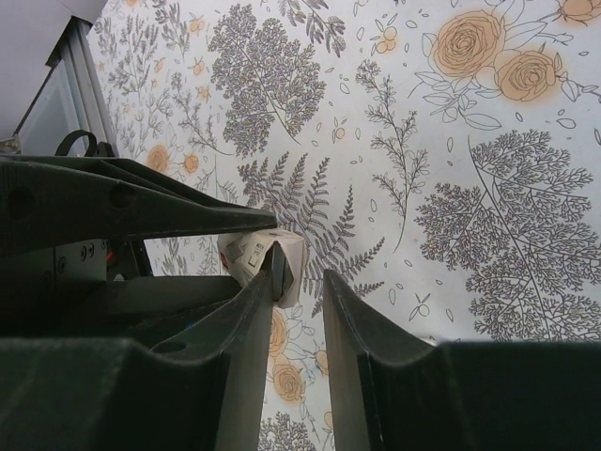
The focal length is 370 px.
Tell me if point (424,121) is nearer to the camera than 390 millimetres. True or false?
True.
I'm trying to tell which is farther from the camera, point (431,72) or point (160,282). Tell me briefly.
Comparing point (160,282) and point (431,72), the more distant object is point (431,72).
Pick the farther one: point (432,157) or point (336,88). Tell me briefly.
When point (432,157) and point (336,88) are compared by camera distance, the farther is point (336,88).
